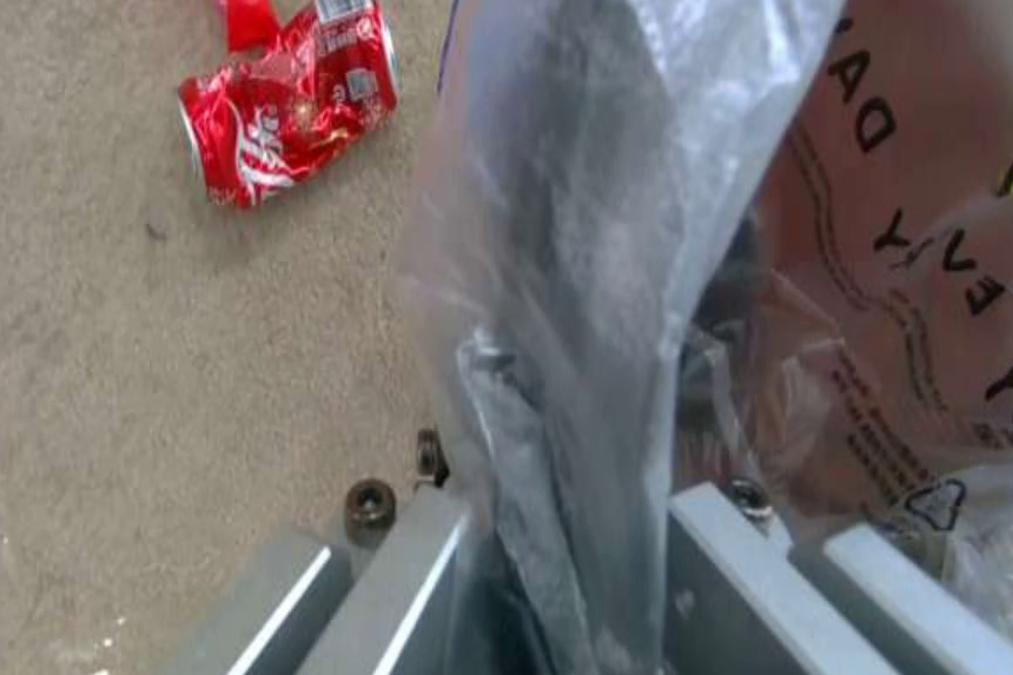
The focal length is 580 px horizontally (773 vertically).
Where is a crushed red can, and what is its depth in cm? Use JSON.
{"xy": [273, 113], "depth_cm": 34.4}
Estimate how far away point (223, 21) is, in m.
0.35
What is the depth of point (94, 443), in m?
0.33
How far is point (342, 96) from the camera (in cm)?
36.2
